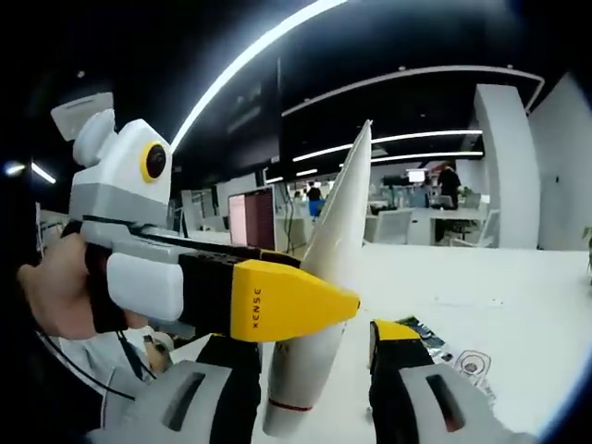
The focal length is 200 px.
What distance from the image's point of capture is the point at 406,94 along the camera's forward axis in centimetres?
251.3

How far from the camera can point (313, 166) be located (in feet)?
18.21

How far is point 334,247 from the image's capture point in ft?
0.27

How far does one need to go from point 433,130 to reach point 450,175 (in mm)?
1211

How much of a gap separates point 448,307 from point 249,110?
0.85m

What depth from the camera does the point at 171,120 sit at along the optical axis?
7.127 ft

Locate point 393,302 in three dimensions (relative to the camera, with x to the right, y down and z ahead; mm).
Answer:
(255, 216, 512)

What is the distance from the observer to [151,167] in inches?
3.34

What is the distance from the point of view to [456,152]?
401.9 cm

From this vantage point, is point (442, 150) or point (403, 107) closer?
point (403, 107)

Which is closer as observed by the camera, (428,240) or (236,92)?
(236,92)

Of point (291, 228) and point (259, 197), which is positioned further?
point (291, 228)

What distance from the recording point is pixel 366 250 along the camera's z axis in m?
1.08

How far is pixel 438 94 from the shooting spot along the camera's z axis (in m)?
2.26

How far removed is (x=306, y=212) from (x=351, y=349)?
303.8 cm

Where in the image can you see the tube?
[328,277]

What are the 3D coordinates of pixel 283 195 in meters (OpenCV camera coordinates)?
(-0.703, -1.018, 5.642)

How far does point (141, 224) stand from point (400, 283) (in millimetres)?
714
